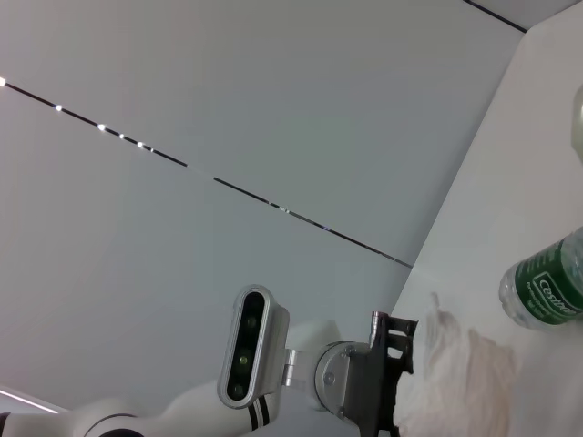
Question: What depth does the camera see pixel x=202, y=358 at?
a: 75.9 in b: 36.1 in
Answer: b

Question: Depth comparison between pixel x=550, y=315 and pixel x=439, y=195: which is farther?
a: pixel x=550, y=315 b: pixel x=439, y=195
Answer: b

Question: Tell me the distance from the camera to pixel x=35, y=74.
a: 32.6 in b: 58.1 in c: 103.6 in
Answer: a

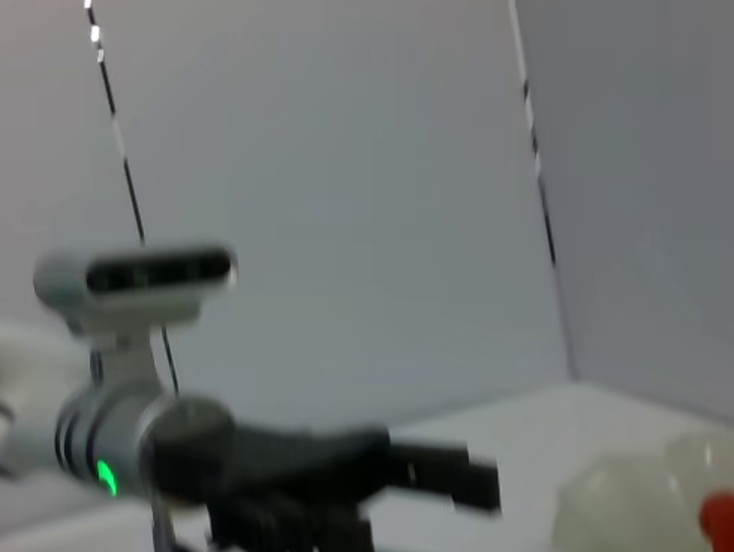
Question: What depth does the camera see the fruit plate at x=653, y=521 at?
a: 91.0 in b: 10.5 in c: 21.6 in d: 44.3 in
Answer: c

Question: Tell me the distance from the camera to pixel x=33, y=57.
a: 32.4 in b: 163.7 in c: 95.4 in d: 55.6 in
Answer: a

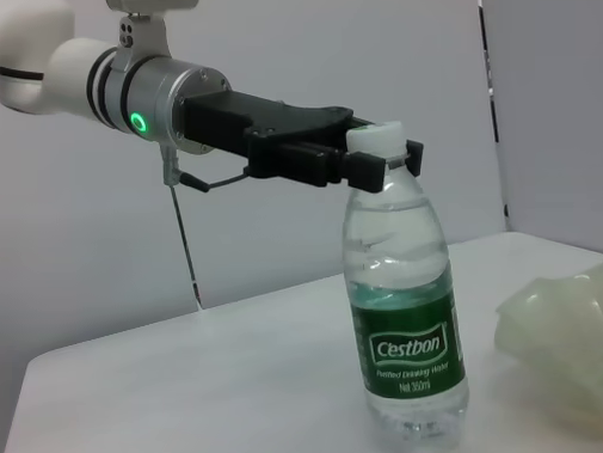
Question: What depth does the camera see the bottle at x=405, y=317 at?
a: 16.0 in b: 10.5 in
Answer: a

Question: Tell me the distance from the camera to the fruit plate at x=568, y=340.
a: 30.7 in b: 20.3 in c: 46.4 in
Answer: b

